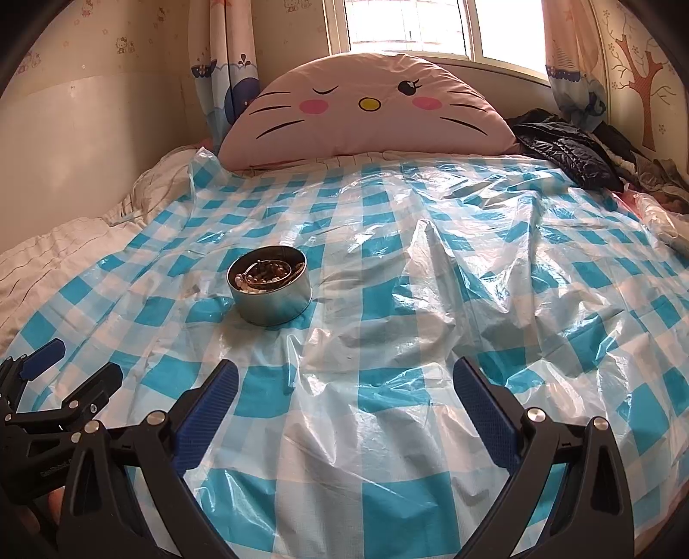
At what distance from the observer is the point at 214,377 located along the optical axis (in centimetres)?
9.1

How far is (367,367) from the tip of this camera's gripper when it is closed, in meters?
0.106

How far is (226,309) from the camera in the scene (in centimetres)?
30.9

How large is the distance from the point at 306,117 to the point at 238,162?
29.6 centimetres

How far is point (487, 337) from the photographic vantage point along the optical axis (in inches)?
8.44

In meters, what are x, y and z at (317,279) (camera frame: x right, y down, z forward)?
(-0.037, -0.013, 0.344)

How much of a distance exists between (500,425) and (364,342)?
185mm

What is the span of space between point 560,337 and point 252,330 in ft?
1.077

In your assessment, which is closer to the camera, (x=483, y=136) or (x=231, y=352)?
(x=231, y=352)

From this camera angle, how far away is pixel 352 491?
12.7 cm

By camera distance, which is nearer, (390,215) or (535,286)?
(535,286)

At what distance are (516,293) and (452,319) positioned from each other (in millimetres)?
76

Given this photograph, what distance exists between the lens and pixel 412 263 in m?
0.311

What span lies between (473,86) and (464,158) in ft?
1.644

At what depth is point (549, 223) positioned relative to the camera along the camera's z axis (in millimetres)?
377

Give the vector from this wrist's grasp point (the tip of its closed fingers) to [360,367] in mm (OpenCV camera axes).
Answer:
(12, 33, 100)

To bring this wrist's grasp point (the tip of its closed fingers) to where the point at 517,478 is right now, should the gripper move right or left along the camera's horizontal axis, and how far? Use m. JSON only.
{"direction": "right", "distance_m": 0.040}

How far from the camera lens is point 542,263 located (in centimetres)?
27.2

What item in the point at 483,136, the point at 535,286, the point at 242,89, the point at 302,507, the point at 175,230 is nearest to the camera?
the point at 302,507

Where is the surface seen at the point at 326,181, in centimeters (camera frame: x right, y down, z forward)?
(-5.6, -30.9, 71.9)

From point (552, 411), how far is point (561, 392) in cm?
2.6

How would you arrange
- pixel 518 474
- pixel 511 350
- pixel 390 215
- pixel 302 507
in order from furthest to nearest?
pixel 390 215, pixel 511 350, pixel 302 507, pixel 518 474

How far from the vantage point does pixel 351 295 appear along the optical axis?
305 mm

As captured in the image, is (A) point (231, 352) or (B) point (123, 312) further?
(B) point (123, 312)

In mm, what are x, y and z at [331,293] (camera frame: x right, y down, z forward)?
(-17, 5, 317)

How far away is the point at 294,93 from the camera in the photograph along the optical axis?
2.428 ft

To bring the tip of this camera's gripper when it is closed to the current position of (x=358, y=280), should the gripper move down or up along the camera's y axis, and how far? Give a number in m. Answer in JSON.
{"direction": "up", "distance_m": 0.047}
